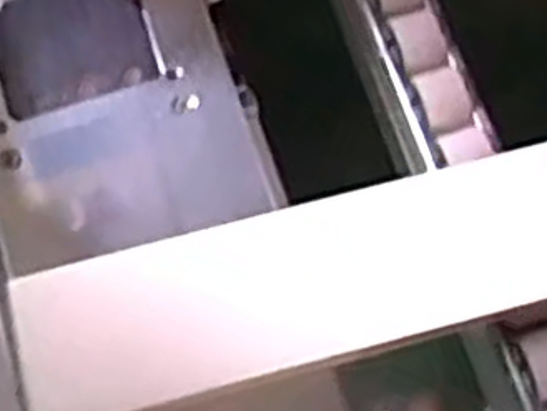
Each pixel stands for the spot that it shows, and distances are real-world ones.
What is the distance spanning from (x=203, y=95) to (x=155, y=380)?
0.523 ft

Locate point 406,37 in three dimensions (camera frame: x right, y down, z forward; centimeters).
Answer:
(7.3, -9.2, 61.0)

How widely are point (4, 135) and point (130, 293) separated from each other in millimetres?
123

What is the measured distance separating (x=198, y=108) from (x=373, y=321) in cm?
15.3

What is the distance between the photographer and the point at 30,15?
24.90 inches

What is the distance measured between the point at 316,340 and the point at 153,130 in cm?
14.6

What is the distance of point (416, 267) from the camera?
0.538 m

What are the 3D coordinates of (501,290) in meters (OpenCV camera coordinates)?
(0.108, 0.041, 0.529)

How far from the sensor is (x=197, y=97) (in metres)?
0.602

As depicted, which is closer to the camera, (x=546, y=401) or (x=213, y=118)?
(x=546, y=401)

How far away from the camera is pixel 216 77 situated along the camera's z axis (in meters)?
0.610

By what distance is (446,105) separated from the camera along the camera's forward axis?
1.953 ft

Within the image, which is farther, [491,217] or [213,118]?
[213,118]

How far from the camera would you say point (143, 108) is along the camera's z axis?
59.8 cm

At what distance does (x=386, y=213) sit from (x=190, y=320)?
107mm

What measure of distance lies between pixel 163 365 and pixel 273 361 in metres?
0.050

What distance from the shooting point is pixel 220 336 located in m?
0.532

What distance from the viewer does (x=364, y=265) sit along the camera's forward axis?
1.772ft

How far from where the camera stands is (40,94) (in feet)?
2.003

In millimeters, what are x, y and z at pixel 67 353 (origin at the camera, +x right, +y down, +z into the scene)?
(-94, 68, 535)

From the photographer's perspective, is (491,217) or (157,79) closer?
(491,217)
